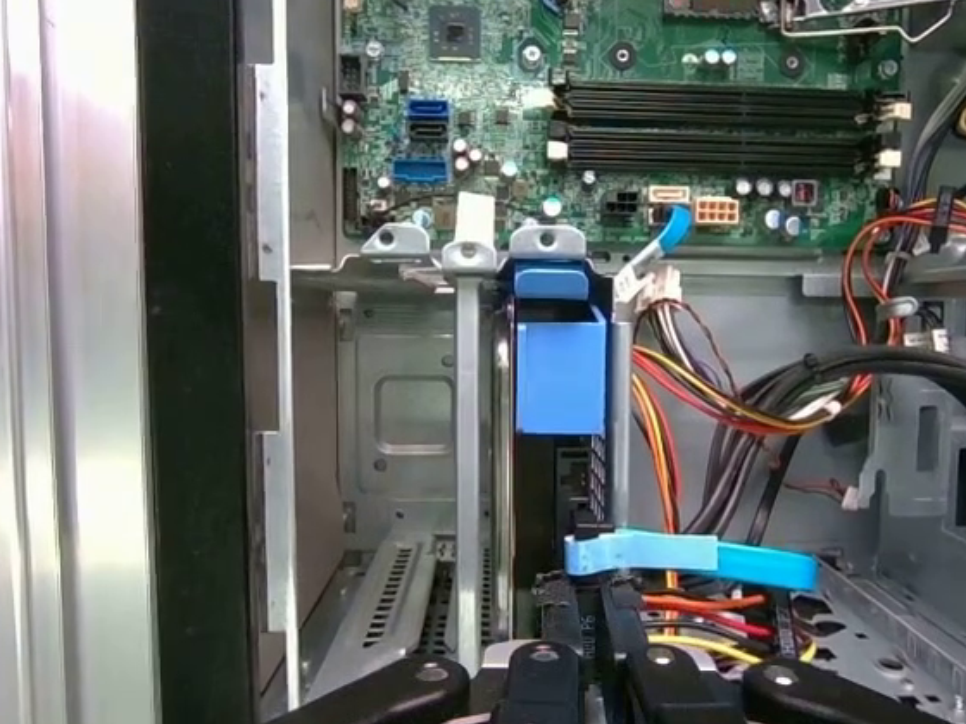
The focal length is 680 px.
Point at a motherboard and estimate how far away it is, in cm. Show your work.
Location: (599, 85)
Endpoints: (340, 88), (897, 97)
Size in pixels = √((897 − 340)² + (97 − 88)²) = 557 px
Actual size ≈ 23.7 cm
Distance from the camera = focal length × actual size ÷ size in pixels = 680 × 23.7 ÷ 557 = 28.9 cm
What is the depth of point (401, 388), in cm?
31.2
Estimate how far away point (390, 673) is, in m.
0.106
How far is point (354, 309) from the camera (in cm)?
30.8
